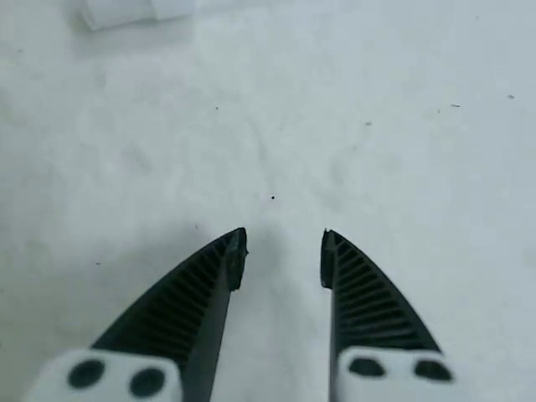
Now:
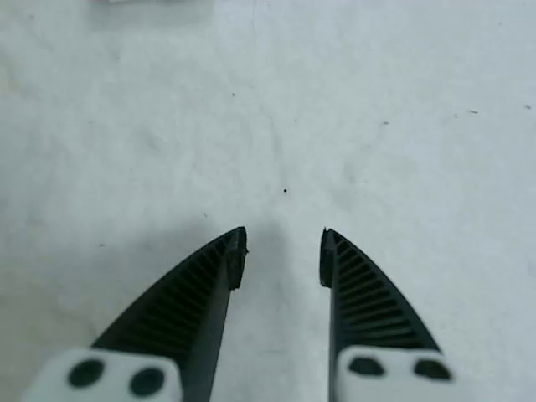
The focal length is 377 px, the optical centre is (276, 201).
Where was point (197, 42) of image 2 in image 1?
[181, 59]
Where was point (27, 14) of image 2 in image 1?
[17, 47]
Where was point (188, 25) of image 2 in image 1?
[171, 44]
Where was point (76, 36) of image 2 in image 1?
[65, 64]
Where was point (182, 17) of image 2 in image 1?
[165, 36]
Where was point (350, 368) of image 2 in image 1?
on the gripper
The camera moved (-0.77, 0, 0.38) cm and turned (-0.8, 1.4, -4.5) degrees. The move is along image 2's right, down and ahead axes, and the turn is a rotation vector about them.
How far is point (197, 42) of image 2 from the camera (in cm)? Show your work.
In image 1: (181, 59)
Lens distortion: small
Corrected for the turn = (181, 59) rotated by (0.8, -1.4, 4.5) degrees = (182, 45)
Shift in x = 182 − 197 = -15 px
Pixels from centre = 182 − 276 = -94 px
Depth = (focal length × move right − pixels from centre × move ahead) ÷ shift = (377 × (-0.77) − (-94) × 0.38) ÷ (-15) = (-290.29 − (-35.72)) ÷ (-15) = -254.57 ÷ (-15) = 17.0 cm
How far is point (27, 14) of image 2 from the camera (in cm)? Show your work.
In image 1: (17, 47)
Lens distortion: small
Corrected for the turn = (17, 47) rotated by (0.8, -1.4, 4.5) degrees = (15, 17)
Shift in x = 15 − 27 = -12 px
Pixels from centre = 15 − 276 = -261 px
Depth = (focal length × move right − pixels from centre × move ahead) ÷ shift = (377 × (-0.77) − (-261) × 0.38) ÷ (-12) = (-290.29 − (-99.18)) ÷ (-12) = -191.11 ÷ (-12) = 15.9 cm
